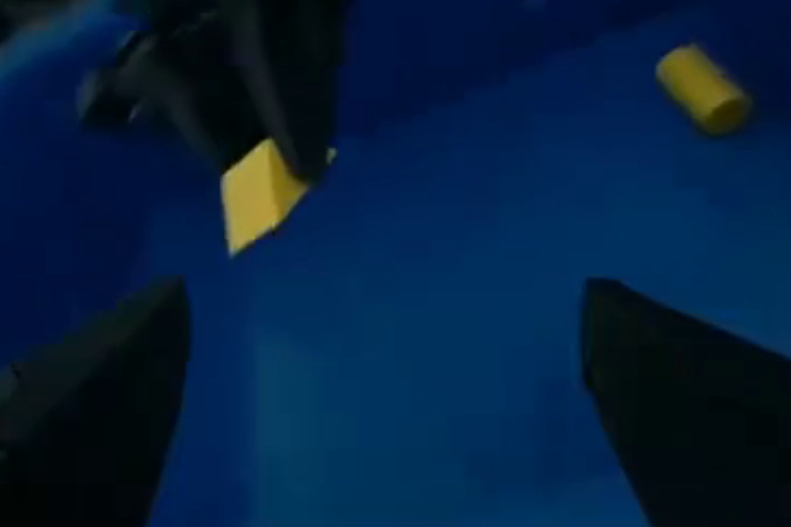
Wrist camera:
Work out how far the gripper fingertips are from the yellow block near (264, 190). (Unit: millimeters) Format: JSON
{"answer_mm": 138}

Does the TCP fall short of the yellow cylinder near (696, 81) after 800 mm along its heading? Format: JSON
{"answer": false}

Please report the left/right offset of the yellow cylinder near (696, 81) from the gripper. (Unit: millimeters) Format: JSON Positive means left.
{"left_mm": -223}

